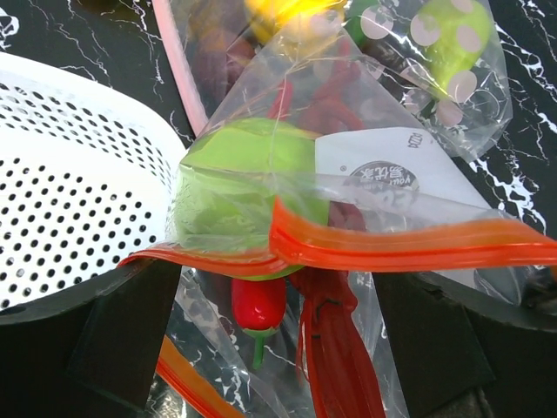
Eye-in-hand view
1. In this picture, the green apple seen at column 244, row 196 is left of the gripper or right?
From what I can see, left.
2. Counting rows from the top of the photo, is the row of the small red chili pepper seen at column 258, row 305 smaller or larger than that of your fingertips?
The row number is larger for the small red chili pepper seen at column 258, row 305.
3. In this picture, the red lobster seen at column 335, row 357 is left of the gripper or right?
From what I can see, right.
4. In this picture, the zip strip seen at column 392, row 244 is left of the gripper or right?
From what I can see, right.
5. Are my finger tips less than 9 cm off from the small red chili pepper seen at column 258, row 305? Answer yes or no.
yes
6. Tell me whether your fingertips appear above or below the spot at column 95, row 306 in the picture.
In the picture, the fingertips are above the spot at column 95, row 306.
